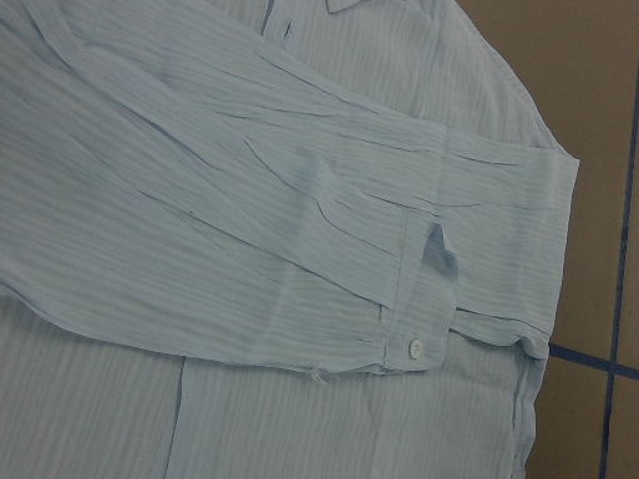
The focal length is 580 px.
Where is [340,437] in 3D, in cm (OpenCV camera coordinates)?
(1.3, 12.3, 36.2)

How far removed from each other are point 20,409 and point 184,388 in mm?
76

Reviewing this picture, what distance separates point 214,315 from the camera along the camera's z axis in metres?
0.322

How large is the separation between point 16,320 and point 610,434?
50.0cm

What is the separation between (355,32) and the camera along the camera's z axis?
1.287ft

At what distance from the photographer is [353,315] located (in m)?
0.370

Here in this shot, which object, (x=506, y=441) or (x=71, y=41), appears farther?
(x=506, y=441)

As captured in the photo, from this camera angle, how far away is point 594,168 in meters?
0.539

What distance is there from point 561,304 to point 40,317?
40.6 cm

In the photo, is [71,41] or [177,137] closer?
[71,41]

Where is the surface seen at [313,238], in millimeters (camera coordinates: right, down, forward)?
(-4, -1, 359)

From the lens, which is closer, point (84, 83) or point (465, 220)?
point (84, 83)

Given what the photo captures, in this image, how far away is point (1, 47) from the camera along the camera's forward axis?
0.274m

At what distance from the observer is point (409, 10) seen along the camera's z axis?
1.374 ft

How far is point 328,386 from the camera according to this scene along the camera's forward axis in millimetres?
360

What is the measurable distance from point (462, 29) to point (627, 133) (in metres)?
0.245

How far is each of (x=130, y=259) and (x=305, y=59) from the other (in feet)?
0.549

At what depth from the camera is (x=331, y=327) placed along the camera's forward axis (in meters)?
0.361

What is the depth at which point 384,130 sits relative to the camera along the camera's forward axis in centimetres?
39.7

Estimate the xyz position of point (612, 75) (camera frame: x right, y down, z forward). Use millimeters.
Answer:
(295, -166, 569)

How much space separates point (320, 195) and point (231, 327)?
10.0 centimetres

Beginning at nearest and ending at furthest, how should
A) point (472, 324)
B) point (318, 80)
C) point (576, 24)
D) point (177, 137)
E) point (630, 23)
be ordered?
1. point (177, 137)
2. point (318, 80)
3. point (472, 324)
4. point (576, 24)
5. point (630, 23)

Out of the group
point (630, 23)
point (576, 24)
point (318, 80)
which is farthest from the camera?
point (630, 23)
